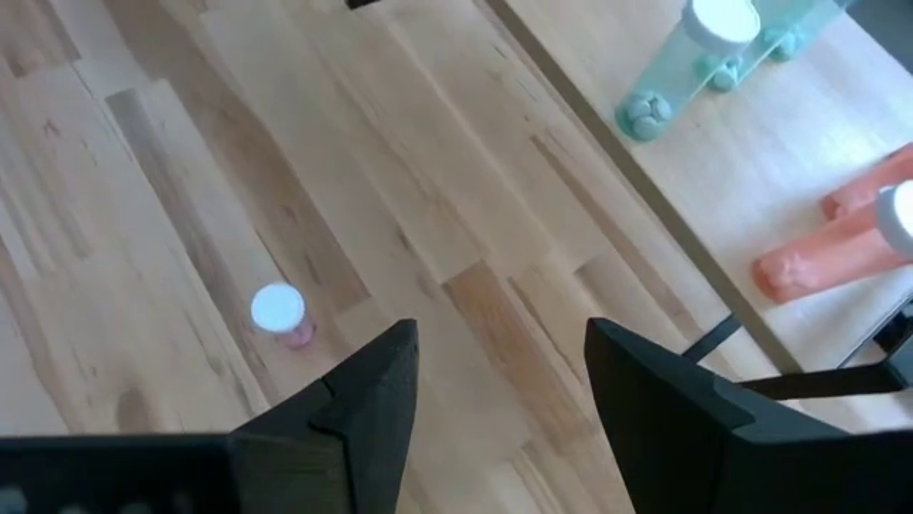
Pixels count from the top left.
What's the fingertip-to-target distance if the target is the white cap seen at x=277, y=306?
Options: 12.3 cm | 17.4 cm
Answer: 17.4 cm
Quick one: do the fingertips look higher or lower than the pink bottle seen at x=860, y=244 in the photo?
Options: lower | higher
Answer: lower
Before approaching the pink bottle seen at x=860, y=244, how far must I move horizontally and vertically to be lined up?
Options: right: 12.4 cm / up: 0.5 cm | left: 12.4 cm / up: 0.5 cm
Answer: right: 12.4 cm / up: 0.5 cm
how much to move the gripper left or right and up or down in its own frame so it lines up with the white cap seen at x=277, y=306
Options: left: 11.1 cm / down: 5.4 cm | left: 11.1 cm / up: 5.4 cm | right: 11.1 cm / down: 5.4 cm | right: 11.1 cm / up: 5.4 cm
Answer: left: 11.1 cm / down: 5.4 cm
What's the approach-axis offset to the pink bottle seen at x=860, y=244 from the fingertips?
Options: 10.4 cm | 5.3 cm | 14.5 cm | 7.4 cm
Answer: 5.3 cm
